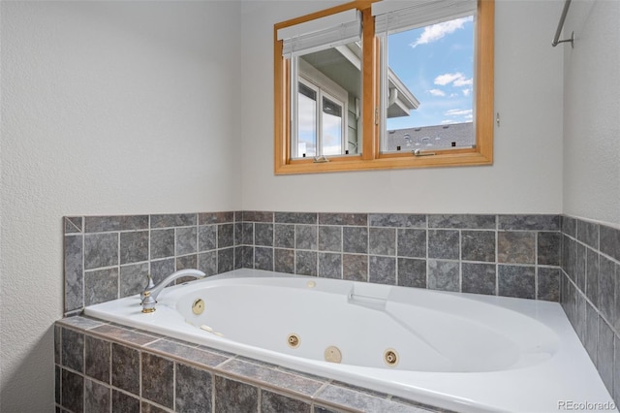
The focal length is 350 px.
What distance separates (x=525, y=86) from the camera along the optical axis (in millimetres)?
1614

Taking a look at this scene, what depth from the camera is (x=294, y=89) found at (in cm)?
233

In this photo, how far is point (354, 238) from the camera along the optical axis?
6.61ft

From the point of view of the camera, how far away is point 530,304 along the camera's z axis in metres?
1.54

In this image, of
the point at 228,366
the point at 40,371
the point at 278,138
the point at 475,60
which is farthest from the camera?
the point at 278,138

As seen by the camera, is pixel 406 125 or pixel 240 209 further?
pixel 240 209

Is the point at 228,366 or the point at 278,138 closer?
the point at 228,366

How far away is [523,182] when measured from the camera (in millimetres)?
1626

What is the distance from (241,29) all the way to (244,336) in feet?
6.61

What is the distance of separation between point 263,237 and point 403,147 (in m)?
1.07

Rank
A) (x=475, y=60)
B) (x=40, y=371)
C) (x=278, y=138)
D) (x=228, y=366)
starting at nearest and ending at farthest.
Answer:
(x=228, y=366)
(x=40, y=371)
(x=475, y=60)
(x=278, y=138)

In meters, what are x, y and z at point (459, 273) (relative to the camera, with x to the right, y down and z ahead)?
(0.76, 0.34, 1.74)

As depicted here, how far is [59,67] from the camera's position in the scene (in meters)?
1.43

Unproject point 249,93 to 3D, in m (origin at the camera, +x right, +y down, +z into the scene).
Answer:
(-0.42, -0.78, 2.39)

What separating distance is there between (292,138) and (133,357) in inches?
63.1

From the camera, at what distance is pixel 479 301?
1593 mm

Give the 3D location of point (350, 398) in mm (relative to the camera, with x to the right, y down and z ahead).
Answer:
(94, 451, 809)

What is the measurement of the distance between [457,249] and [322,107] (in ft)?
4.07

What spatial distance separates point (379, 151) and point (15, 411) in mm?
1999

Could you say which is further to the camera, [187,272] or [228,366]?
[187,272]

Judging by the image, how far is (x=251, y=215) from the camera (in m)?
2.39

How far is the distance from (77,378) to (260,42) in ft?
6.96

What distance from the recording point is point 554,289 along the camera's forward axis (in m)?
1.58
